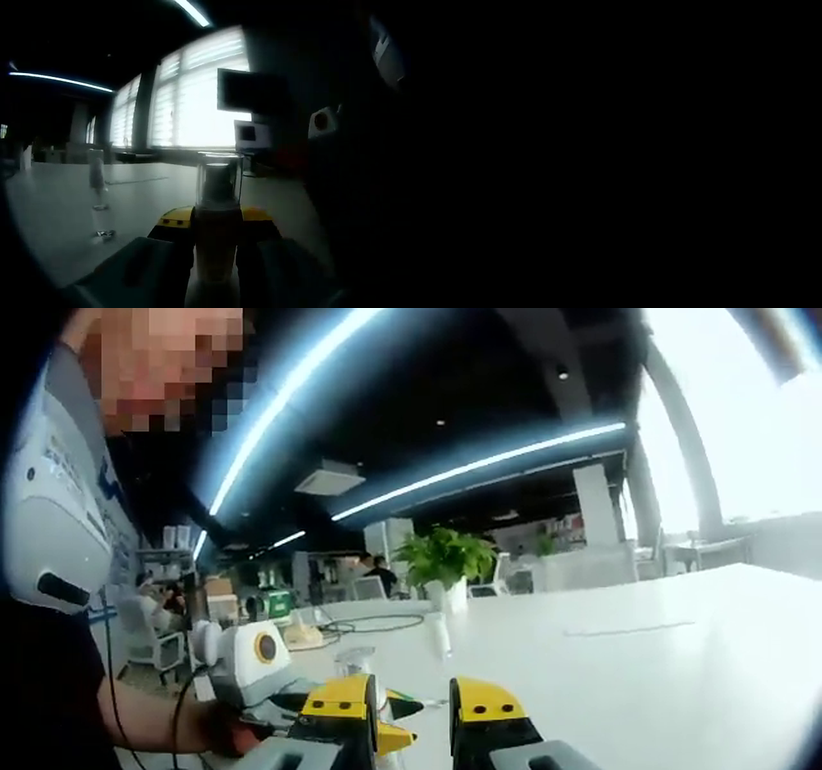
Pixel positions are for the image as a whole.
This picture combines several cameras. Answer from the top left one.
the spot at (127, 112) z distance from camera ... 257 centimetres
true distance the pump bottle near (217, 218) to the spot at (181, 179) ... 53 centimetres
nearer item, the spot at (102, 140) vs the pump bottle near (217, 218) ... the pump bottle near (217, 218)
